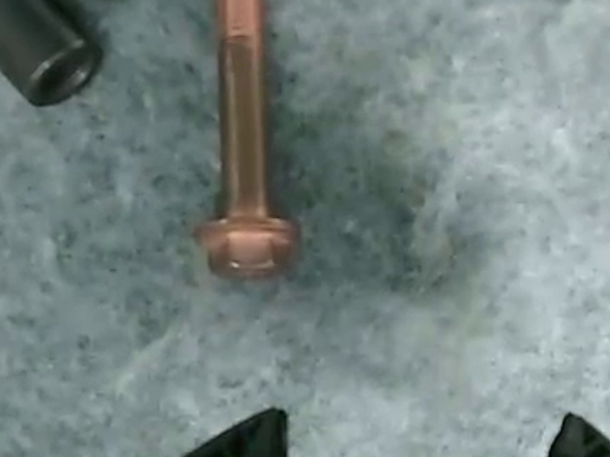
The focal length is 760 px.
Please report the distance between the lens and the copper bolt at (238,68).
15.3 cm

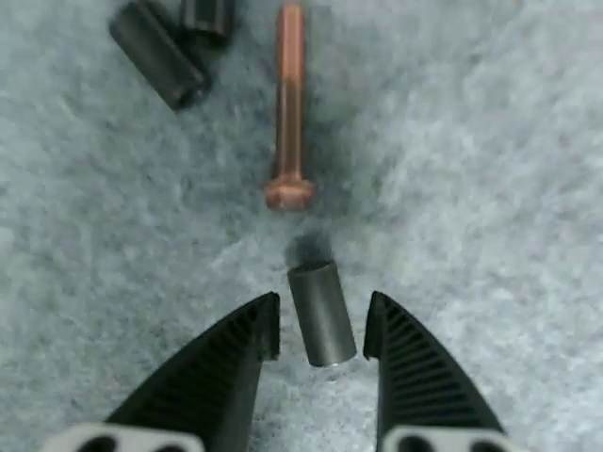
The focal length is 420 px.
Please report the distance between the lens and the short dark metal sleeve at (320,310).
13.5 cm

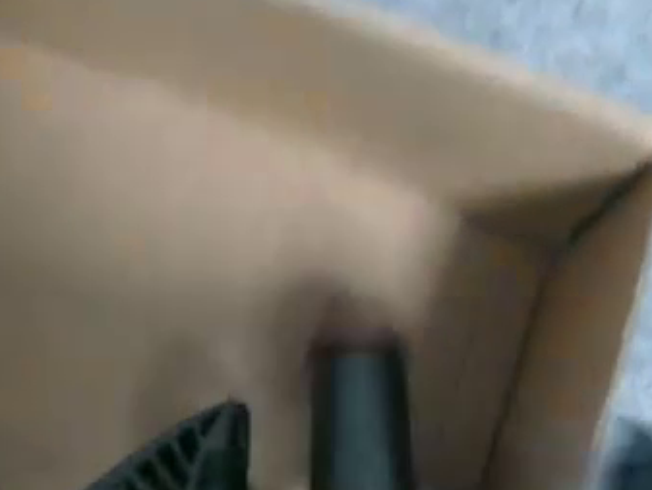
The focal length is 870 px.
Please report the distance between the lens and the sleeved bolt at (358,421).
14.7 cm

